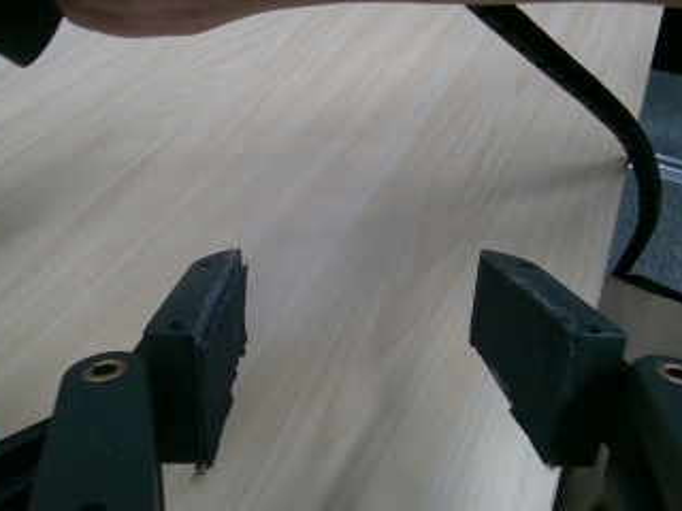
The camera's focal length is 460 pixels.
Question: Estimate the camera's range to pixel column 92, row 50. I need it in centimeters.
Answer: 31.2 centimeters

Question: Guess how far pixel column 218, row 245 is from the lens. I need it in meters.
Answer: 0.206 meters

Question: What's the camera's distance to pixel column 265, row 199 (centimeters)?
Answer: 22.5 centimeters

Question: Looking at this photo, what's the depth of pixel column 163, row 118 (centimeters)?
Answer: 26.4 centimeters

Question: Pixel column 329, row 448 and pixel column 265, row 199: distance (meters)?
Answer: 0.121 meters

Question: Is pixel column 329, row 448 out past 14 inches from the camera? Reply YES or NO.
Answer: NO

